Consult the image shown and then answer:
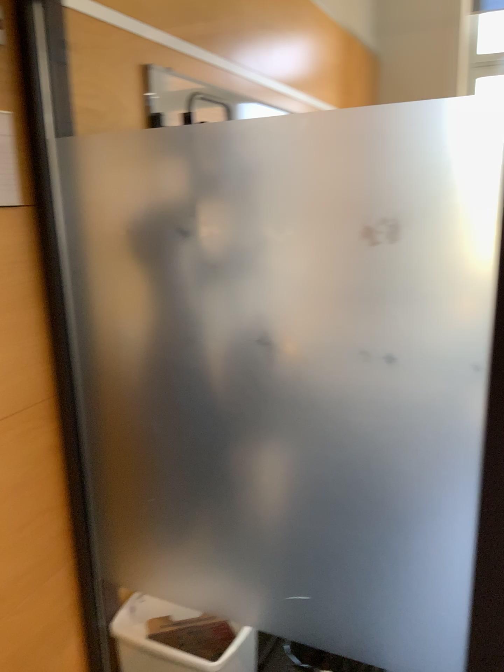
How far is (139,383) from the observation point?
147 cm

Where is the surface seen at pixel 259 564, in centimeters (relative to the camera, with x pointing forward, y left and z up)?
(141, -2, -59)

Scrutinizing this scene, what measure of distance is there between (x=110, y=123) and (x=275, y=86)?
1251 millimetres

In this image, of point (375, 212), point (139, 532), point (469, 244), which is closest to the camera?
point (469, 244)

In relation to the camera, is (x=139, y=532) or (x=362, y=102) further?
(x=362, y=102)

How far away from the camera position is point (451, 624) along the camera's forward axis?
1.20 metres

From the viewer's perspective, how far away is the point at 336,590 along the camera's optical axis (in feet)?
4.35

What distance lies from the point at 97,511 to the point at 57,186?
0.92m

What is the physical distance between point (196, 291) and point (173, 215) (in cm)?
18

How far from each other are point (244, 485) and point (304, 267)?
0.57 metres

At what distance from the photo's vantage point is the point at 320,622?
1339 mm

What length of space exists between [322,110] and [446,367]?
1.84 ft

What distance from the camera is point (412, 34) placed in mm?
4355

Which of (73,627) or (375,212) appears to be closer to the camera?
(375,212)

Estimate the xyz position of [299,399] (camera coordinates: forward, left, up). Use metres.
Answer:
(1.25, -0.11, -0.16)

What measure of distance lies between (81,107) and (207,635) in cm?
162

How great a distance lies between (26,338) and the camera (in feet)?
4.71

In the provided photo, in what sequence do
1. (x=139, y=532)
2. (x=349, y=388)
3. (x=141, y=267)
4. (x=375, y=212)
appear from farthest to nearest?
(x=139, y=532) > (x=141, y=267) > (x=349, y=388) > (x=375, y=212)

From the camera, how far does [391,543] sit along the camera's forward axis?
1.24 m

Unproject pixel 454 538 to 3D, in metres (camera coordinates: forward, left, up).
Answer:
(1.15, -0.42, -0.43)

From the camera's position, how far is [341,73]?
320 centimetres

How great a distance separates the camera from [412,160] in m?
1.05

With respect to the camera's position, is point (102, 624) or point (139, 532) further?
point (102, 624)
